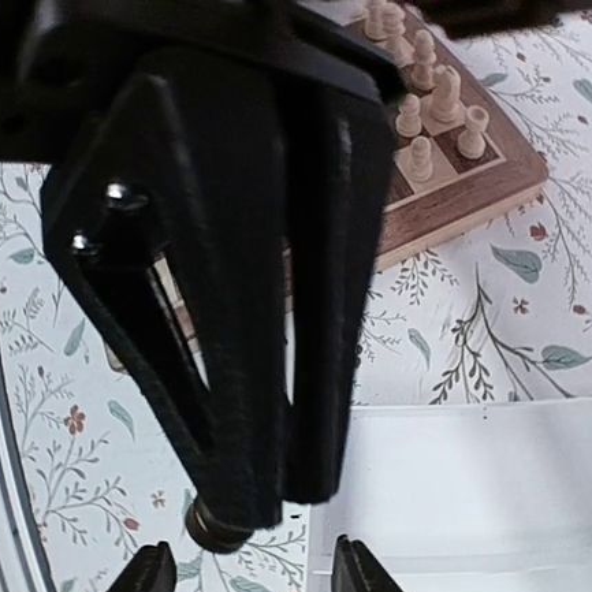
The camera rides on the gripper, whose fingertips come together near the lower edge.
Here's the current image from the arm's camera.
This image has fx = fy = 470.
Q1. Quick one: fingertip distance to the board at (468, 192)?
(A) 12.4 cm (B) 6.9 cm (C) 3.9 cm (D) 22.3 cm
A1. (D) 22.3 cm

